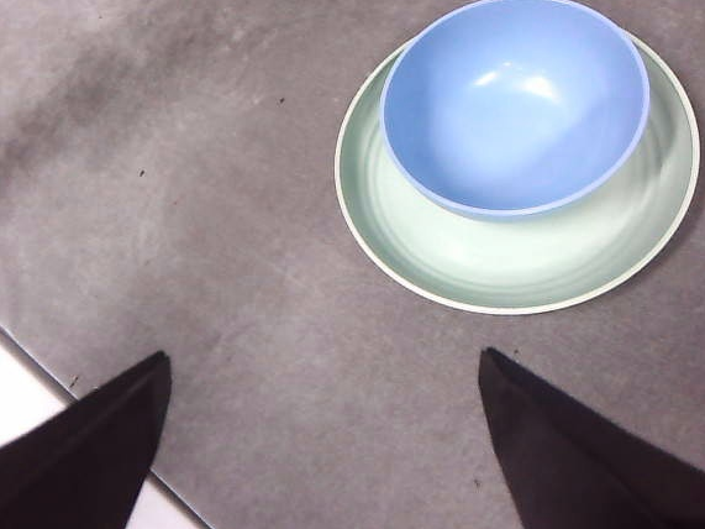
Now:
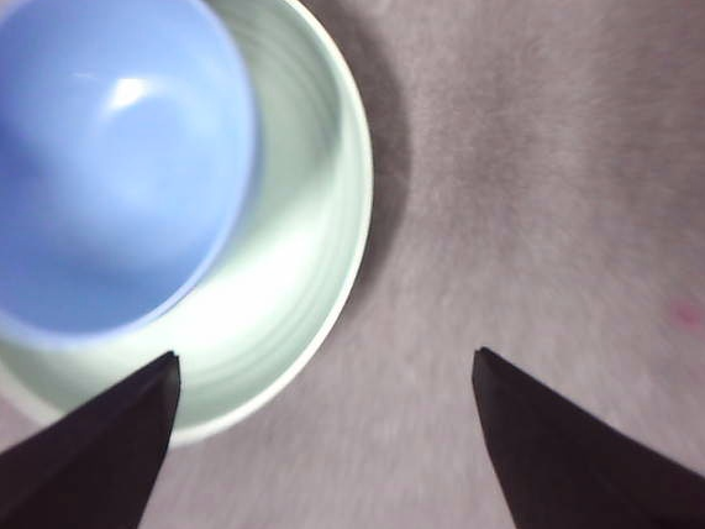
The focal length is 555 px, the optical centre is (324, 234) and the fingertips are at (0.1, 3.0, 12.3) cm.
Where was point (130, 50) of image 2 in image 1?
[547, 61]
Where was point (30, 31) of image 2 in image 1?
[485, 25]
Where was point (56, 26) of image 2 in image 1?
[508, 26]
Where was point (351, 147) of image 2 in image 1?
[668, 182]
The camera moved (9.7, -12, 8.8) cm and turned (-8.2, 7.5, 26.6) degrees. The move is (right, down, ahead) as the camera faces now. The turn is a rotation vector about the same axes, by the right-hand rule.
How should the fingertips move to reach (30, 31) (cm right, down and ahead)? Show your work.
Match in image 1: (485, 25)
Lens distortion: small
Without the rotation = (485, 25) rotated by (8.2, -7.5, -26.6) degrees = (286, -102)
Shift in x = 286 - 30 = 256 px
Pixels from centre = 286 - 324 = -38 px
Depth = (focal length · move right - pixels from centre · move ahead) / shift = (555 · 9.7 - (-38) · 8.8) / 256 = (5383.5 - (-334.4)) / 256 = 5717.9 / 256 = 22.3 cm
Right of the camera = (x - centre x) · depth / focal length = (30 - 324) · 22.3 / 555 = -11.8 cm
Down from the camera = (y - centre y) · depth / focal length = (31 - 234) · 22.3 / 555 = -8.2 cm
Offset = (right, down, depth) - fingertips = (-11.8, -8.2, 22.3) - (0.1, 3.0, 12.3) = (-11.9, -11.2, 10.0) cm
If I closed now, would that point be between the fingertips? no
